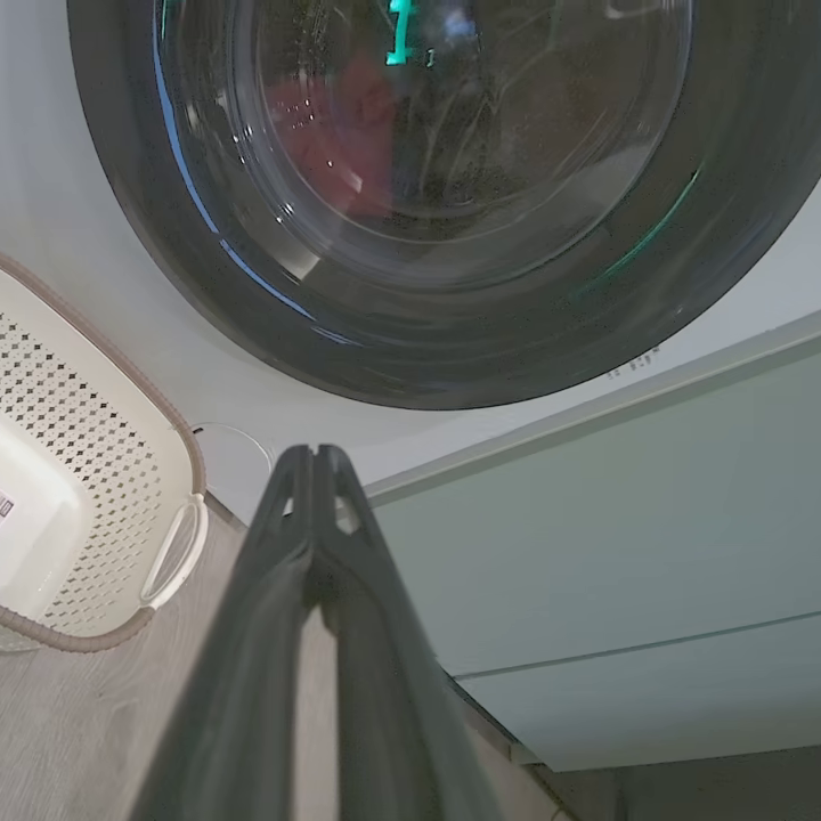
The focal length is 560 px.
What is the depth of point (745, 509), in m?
0.55
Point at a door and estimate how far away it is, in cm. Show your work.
Position in the image: (742, 228)
Opposite edges: (122, 205), (801, 205)
Size in the image = 801 − 122 = 679 px
Actual size ≈ 46.4 cm
Distance from the camera = focal length × actual size ÷ size in the image = 560 × 46.4 ÷ 679 = 38.3 cm
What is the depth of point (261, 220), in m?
0.44
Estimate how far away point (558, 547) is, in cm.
63.6
